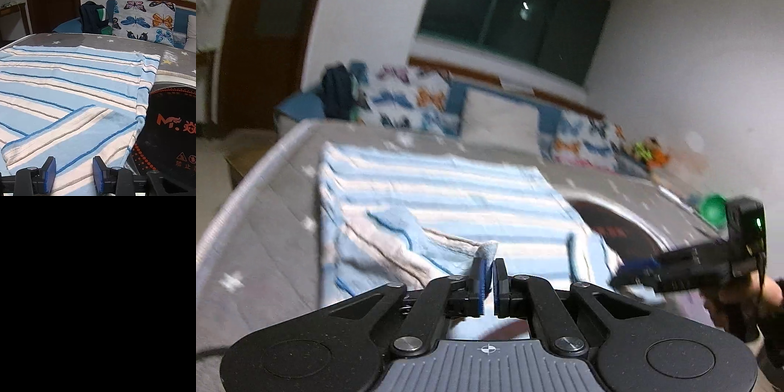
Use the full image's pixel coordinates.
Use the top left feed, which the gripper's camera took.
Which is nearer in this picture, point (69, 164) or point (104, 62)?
point (69, 164)

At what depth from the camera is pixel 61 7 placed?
2.325m

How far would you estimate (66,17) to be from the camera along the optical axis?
239.0 cm

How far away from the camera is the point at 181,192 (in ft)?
0.215

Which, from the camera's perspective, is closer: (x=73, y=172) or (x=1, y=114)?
(x=73, y=172)

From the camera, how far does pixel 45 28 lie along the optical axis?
2.540m

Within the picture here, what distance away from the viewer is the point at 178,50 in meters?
0.457

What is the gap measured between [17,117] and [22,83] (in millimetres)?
96

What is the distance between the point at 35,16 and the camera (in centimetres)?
232.9

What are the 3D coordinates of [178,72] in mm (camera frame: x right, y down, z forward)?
(175, -59, 349)

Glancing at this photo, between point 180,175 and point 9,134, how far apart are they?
21.4 centimetres

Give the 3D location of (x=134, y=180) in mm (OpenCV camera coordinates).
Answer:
(20, 43, 83)

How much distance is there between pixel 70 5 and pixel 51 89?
2.381 metres

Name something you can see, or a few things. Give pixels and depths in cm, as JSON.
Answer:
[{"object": "light-blue striped T-shirt", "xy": [65, 93], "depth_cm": 27.2}, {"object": "grey starred table", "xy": [191, 61], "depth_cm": 40.4}, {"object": "round black induction plate", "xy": [195, 140], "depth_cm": 20.4}, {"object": "butterfly-print sofa", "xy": [144, 18], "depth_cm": 150.3}]

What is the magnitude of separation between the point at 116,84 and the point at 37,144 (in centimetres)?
17.0

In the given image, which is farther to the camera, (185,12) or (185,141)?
(185,12)

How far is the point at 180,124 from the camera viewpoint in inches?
8.98

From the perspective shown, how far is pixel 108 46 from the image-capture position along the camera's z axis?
0.469 metres
